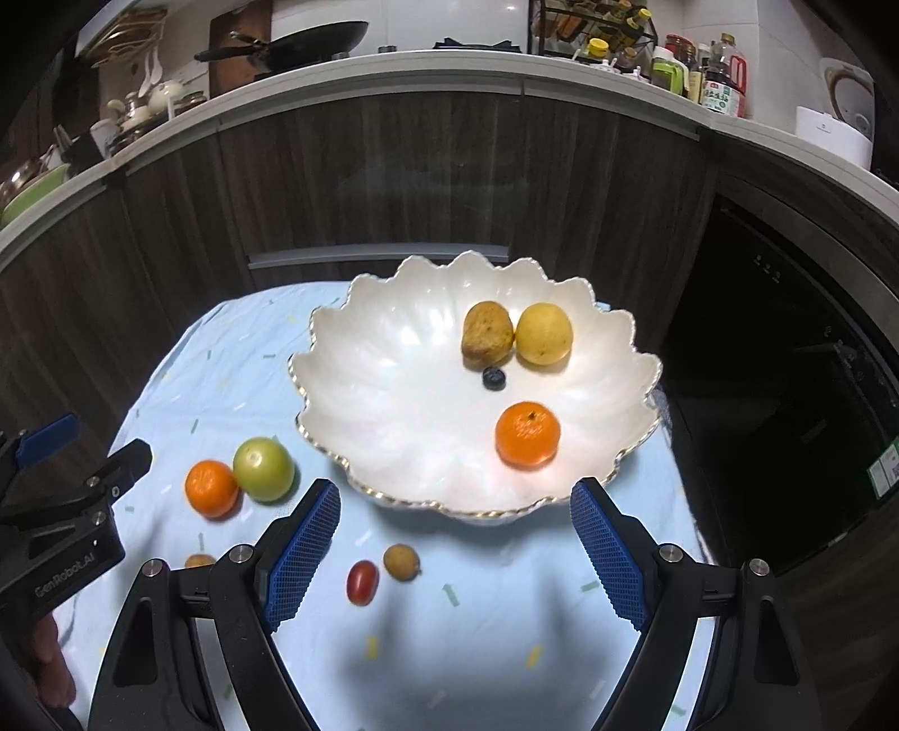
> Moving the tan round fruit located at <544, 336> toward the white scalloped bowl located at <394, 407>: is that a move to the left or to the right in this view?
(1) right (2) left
(2) left
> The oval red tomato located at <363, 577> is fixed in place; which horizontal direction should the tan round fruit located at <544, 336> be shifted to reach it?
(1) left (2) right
(1) left
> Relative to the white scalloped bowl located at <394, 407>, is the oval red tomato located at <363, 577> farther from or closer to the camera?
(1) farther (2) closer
(2) closer
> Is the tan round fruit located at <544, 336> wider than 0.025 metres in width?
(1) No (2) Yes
(2) Yes
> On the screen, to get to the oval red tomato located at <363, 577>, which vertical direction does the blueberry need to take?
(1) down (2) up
(1) down
